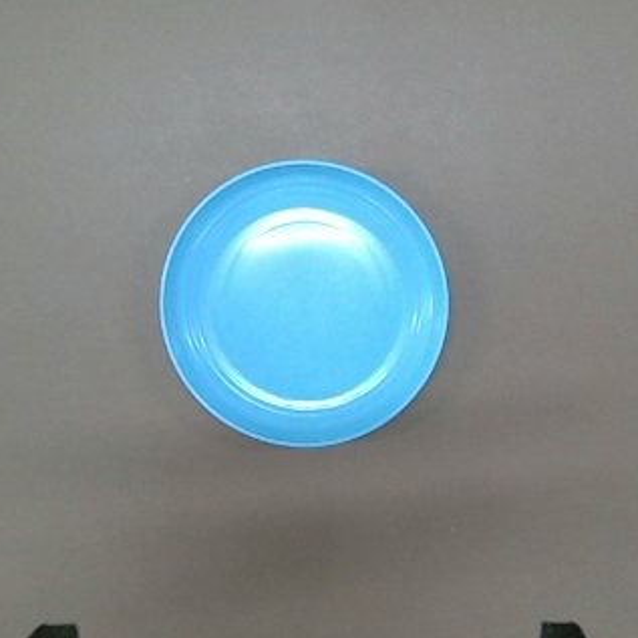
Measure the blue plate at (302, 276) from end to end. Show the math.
Real size ≈ 19.7 cm
Edges: (162, 303), (447, 303)
Size in the image = 447 - 162 = 285 px
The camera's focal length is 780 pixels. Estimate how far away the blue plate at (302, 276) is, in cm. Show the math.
Distance = focal length * real size / size in the image = 780 * 19.7 / 285 = 53.9 cm
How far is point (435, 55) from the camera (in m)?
0.544
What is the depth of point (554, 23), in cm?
54.5
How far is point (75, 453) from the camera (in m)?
0.563
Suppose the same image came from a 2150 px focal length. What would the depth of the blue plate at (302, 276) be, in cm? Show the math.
Distance = focal length * real size / size in the image = 2150 * 19.7 / 285 = 148.6 cm
